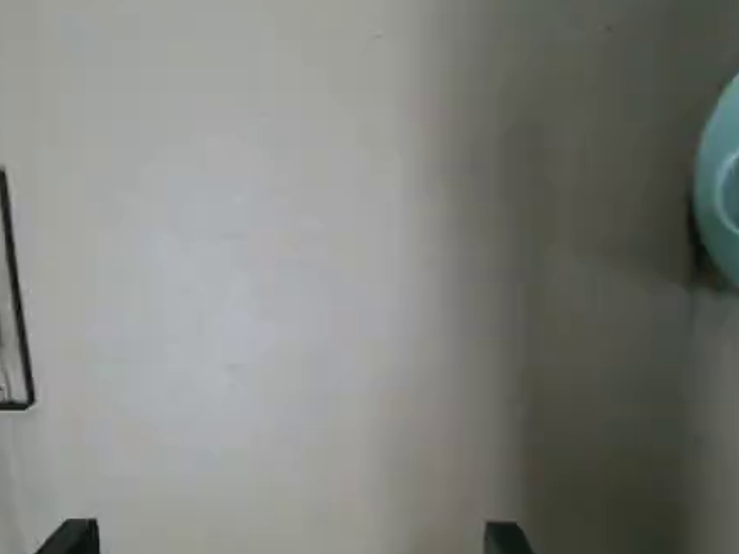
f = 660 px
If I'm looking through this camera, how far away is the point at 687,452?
around 64.2 cm
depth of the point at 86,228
around 58.5 cm
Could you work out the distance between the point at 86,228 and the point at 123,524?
around 30.4 cm
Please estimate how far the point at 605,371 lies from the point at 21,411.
around 56.5 cm
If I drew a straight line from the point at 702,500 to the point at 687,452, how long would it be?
around 5.7 cm
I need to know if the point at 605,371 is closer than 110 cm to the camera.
yes
